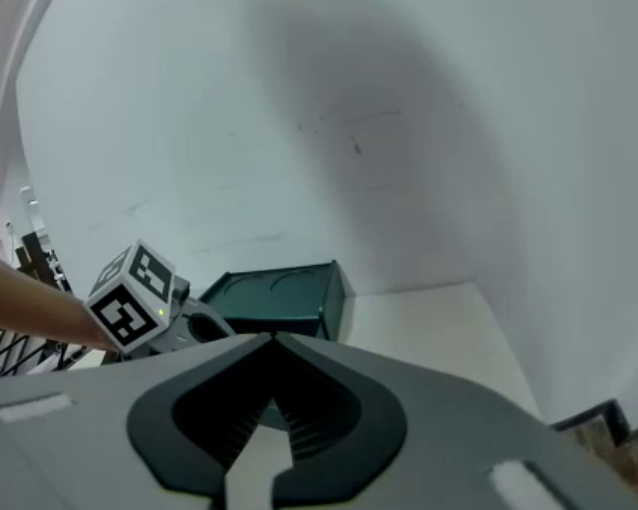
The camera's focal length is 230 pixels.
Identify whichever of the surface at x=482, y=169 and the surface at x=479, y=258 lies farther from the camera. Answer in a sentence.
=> Measured from the camera, the farther of the surface at x=482, y=169 and the surface at x=479, y=258 is the surface at x=479, y=258.
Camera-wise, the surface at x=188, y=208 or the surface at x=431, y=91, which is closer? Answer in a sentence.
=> Of the surface at x=188, y=208 and the surface at x=431, y=91, the one in front from the camera's view is the surface at x=431, y=91.
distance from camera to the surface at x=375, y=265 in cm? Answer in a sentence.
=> The surface at x=375, y=265 appears at a camera distance of 40cm.
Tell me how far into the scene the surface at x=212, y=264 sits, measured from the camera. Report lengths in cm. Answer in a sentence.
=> Judging by eye, the surface at x=212, y=264 is 48cm from the camera.
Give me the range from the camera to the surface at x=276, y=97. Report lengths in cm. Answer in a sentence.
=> The surface at x=276, y=97 sits 31cm from the camera.
